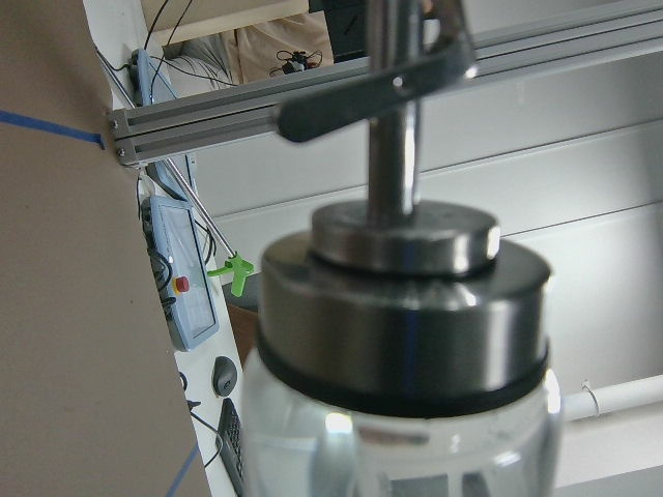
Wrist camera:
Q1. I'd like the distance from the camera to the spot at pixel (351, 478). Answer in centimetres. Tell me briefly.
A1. Looks like 21.0 centimetres.

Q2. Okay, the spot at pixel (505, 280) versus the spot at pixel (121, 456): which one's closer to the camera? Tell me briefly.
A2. I'd say the spot at pixel (505, 280).

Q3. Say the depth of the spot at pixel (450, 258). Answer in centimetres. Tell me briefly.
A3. About 19.5 centimetres from the camera.

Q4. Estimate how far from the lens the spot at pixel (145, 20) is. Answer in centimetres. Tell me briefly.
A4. Roughly 115.4 centimetres from the viewpoint.

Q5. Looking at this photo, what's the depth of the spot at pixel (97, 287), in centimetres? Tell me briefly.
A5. Depth: 46.9 centimetres.

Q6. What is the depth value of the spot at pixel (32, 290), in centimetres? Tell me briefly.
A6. It's about 37.2 centimetres away.

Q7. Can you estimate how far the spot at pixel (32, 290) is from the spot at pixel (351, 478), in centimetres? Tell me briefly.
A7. Around 29.9 centimetres.

